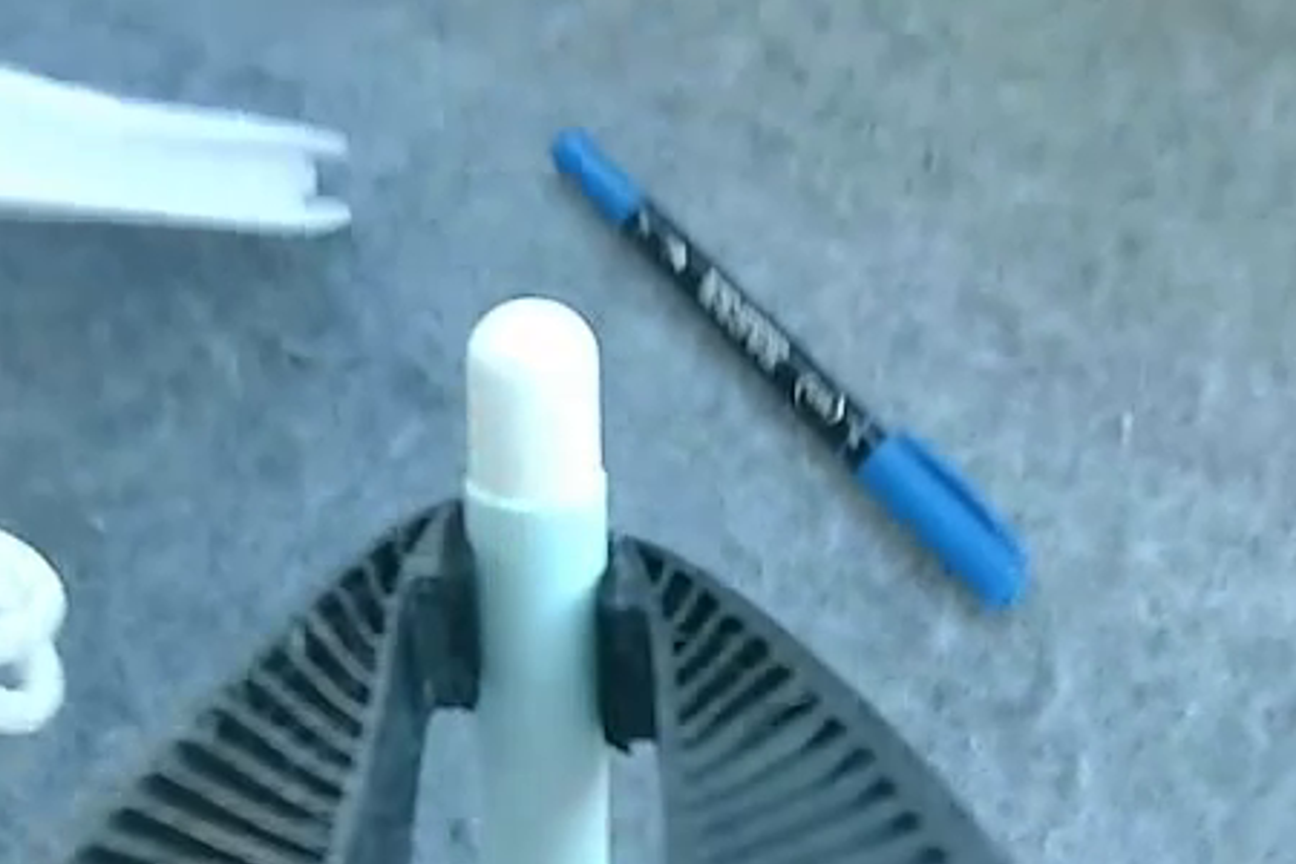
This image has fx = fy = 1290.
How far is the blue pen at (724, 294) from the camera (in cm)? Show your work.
Real size ≈ 14.2 cm
Endpoints: (563, 133), (1021, 592)
Apparent size = √((1021 - 563)² + (592 - 133)²) = 648 px
Distance = focal length × real size / apparent size = 1290 × 14.2 / 648 = 28.3 cm
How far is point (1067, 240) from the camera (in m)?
0.299
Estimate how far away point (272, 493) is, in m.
0.283
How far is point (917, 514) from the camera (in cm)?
27.1
